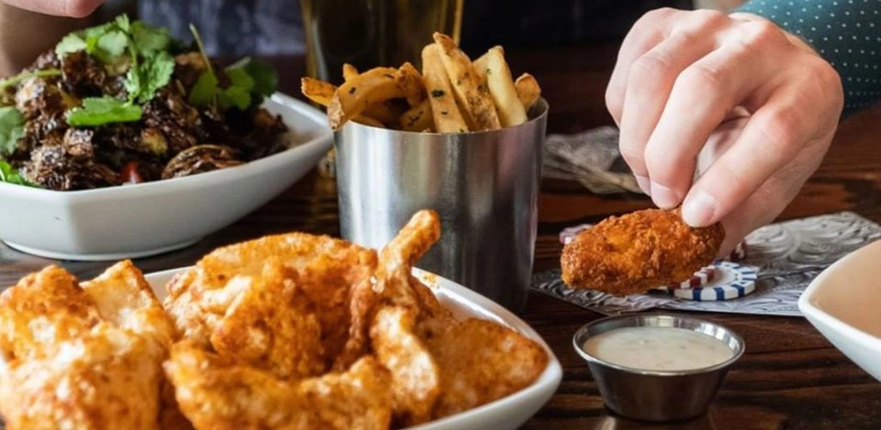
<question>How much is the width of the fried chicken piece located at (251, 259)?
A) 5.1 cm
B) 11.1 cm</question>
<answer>A</answer>
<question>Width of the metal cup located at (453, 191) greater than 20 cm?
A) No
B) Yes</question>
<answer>A</answer>
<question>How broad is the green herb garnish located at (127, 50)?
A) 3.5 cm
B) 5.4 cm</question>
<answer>B</answer>
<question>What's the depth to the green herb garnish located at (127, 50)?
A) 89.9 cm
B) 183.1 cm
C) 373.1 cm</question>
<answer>A</answer>
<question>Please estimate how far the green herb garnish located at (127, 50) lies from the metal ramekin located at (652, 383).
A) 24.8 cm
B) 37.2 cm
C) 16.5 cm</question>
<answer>B</answer>
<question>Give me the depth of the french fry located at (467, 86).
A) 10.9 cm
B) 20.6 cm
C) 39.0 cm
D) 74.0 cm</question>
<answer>D</answer>
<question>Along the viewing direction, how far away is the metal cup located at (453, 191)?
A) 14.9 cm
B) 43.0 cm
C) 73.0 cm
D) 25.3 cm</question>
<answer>C</answer>
